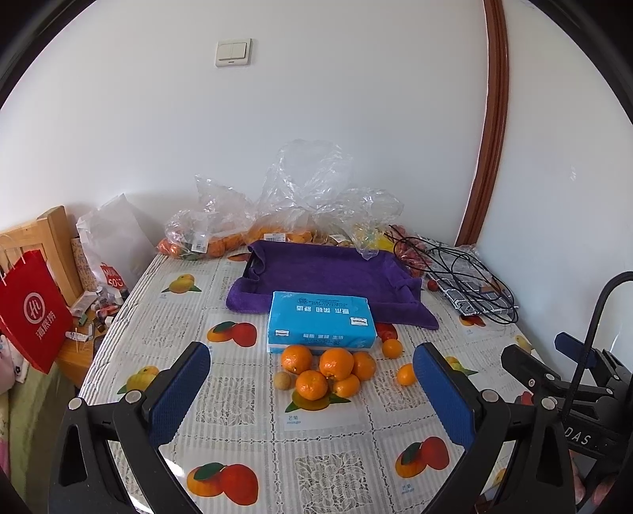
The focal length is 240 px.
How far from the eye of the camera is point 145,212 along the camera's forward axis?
600 mm

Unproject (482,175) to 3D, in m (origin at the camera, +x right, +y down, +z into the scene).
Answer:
(0.564, -0.328, 0.610)

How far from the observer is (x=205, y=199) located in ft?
1.492

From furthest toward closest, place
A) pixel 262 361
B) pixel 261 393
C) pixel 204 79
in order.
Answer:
1. pixel 204 79
2. pixel 262 361
3. pixel 261 393

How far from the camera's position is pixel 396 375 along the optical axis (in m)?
0.325

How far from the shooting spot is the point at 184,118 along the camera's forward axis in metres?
0.477

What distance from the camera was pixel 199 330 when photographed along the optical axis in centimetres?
36.5

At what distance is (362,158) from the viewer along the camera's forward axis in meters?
0.608

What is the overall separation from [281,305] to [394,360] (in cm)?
20.1

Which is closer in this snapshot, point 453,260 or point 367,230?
point 367,230

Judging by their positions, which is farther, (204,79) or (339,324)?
(204,79)

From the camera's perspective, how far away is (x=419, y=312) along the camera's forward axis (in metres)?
0.421

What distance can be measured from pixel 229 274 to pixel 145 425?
1.549ft

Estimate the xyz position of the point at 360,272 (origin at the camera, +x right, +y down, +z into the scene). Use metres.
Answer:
(0.111, -0.005, 0.562)

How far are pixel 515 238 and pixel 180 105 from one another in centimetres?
102.2

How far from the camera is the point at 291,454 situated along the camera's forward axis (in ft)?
0.736

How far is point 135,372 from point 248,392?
0.180m

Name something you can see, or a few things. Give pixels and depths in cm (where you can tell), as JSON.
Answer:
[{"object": "red paper bag", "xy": [32, 312]}, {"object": "checked cloth", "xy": [467, 277], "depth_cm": 56.1}, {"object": "blue tissue pack", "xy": [321, 322], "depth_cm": 33.7}, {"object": "brownish round fruit", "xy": [284, 380], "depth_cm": 30.2}, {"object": "purple towel", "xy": [328, 277], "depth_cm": 53.1}]
